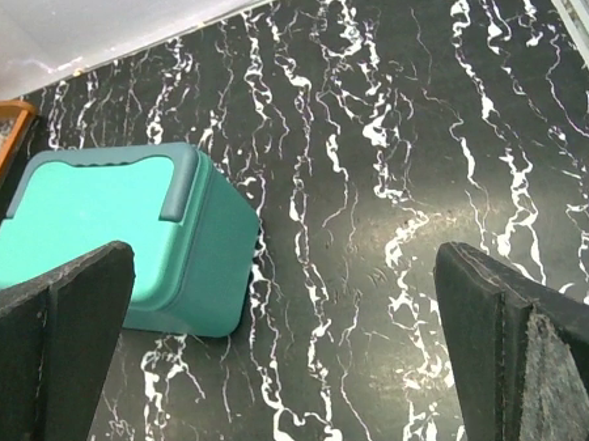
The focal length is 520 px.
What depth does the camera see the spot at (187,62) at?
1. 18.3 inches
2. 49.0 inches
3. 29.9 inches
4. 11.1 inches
3.
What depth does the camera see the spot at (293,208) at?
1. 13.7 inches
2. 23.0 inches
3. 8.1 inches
2.
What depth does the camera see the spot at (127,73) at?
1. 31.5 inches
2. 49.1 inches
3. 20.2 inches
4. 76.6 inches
1.
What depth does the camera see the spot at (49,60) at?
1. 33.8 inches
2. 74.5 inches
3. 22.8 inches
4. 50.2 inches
1.
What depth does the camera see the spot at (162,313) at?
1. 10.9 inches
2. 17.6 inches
2.
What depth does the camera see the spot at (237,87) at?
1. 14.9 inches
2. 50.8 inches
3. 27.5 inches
3.
